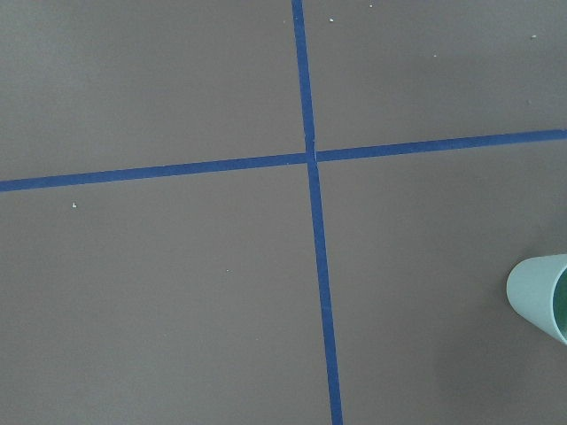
Operator: Find the depth of the spot at column 512, row 149.
Robot: 38.5 centimetres
Operator: Calculate the distance from the spot at column 420, row 162 to the spot at column 177, row 112.
Robot: 23.4 centimetres
Operator: Is the spot at column 482, row 337 at less than 20 centimetres from the camera? Answer yes or no.
Robot: no
Operator: Let me know the depth of the spot at column 241, row 188.
Robot: 38.7 centimetres
Operator: Work out how far the spot at column 512, row 149 is from the spot at column 255, row 400.
Robot: 33.6 centimetres
Operator: Estimate the real-world distance between the spot at column 482, row 337 and the spot at column 101, row 253.
Robot: 36.4 centimetres
